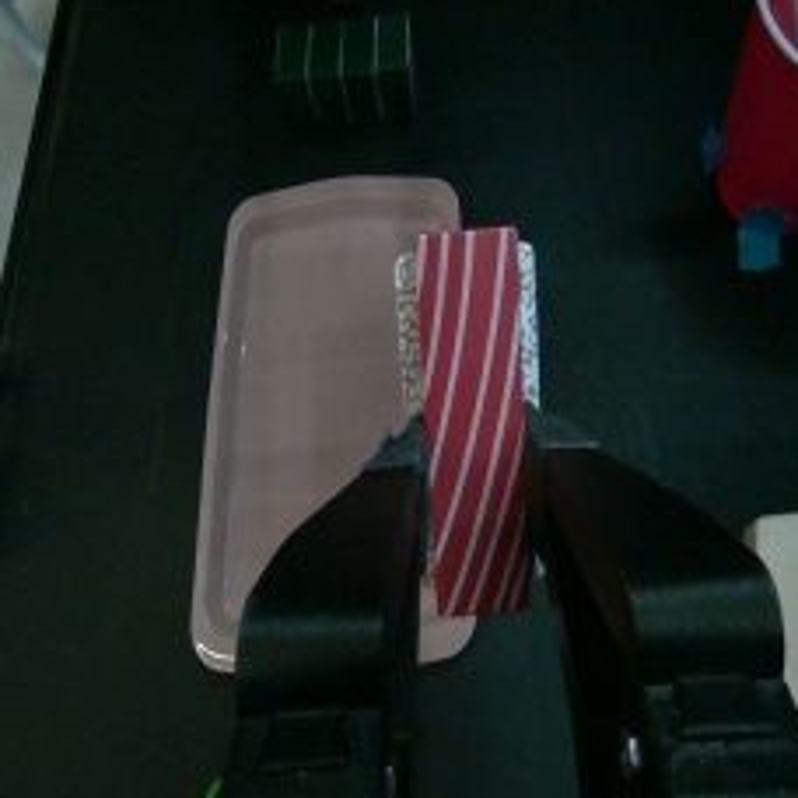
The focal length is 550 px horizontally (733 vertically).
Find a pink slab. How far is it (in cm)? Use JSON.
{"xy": [316, 386], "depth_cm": 29.8}
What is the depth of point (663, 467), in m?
0.269
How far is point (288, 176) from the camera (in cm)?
34.2
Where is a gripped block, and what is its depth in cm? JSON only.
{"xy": [467, 421], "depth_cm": 11.6}
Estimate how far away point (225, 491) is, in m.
0.282
